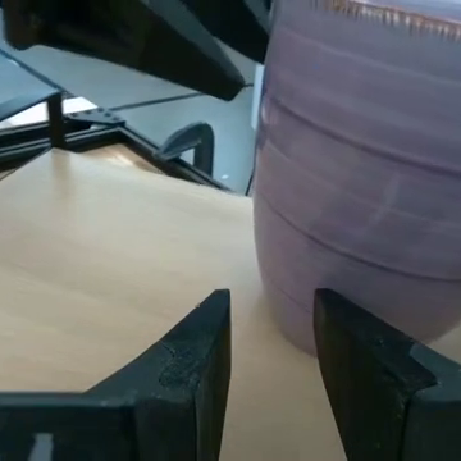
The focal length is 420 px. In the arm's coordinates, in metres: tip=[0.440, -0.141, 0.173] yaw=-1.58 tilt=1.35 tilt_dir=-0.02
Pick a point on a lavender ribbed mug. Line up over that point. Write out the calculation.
Lavender ribbed mug: at (452, 108)
Where the gripper would land: (261, 386)
Offset right in the image ≈ 0.024 m
Offset up in the image ≈ -0.007 m, after correcting for the viewing angle (in raw pixels, the point is above the landing spot)
Image right, in the arm's axes = (cos(yaw), sin(yaw)) = (cos(-1.58), sin(-1.58)) = (-0.009, -1.000)
Image up, in the arm's axes = (-sin(yaw), cos(yaw)) = (1.000, -0.009)
Move = offset right × image right + offset up × image up = 0.024 × (-0.009, -1.000) + (-0.007) × (1.000, -0.009) = (-0.007, -0.024) m
Goal = tip + move = (0.440, -0.141) + (-0.007, -0.024) = (0.433, -0.165) m
Distance to move = √((-0.007)² + (-0.024)²) = 0.025 m
Lined up to begin with (within 0.02 m)? 0.025 ≥ 0.02, so no
